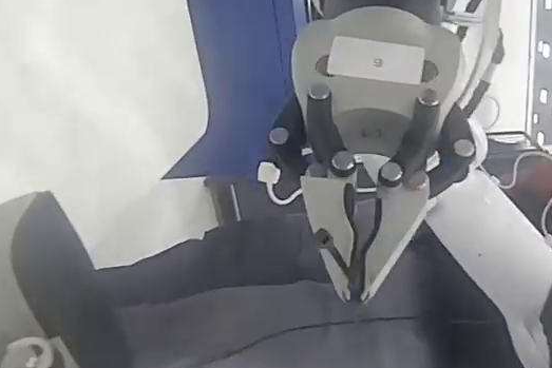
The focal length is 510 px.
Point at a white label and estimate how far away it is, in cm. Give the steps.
Position in the image: (362, 58)
Edge pixels: (330, 54), (423, 66)
Span in the image = sqrt((423 - 330)**2 + (66 - 54)**2) = 94 px
Real span ~ 3.8 cm
Distance = focal length * real span / span in the image = 510 * 3.8 / 94 = 20.6 cm
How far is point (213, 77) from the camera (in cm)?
81.8
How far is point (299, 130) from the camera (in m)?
0.212
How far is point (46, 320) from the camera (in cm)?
8.2
